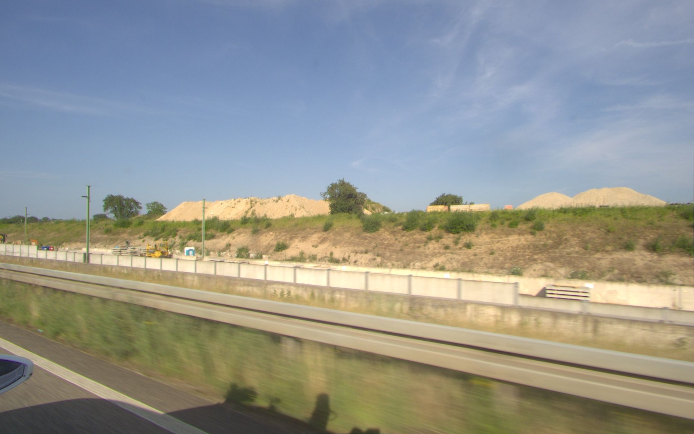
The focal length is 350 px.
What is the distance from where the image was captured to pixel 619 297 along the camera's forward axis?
23.8 metres

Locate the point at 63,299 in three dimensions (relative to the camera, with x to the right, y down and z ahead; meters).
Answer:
(-4.65, 1.19, 5.80)

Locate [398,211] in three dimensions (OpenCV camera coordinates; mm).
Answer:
(8027, -1809, 55872)

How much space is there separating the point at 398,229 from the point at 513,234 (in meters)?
14.8

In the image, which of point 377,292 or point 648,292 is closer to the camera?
point 377,292

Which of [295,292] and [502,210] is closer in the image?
[295,292]

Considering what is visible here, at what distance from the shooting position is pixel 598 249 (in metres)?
35.0

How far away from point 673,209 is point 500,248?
18572mm

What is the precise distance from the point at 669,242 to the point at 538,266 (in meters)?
12.0

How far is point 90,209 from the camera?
1400 inches

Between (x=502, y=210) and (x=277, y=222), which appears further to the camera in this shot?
(x=277, y=222)

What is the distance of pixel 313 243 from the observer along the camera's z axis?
5390 centimetres

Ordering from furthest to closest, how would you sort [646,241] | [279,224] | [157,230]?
[157,230] → [279,224] → [646,241]

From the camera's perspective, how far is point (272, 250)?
56407 millimetres

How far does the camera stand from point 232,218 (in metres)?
75.0

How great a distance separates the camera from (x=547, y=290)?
26.0 metres

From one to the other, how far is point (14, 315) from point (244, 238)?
59704 millimetres

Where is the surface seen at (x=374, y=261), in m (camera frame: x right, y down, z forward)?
(3.33, 4.42, 43.16)

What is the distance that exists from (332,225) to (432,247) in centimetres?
1913

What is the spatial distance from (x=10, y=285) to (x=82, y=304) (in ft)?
11.6

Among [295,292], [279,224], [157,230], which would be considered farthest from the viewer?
[157,230]

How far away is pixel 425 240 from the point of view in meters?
44.7

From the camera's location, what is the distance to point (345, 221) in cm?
5717
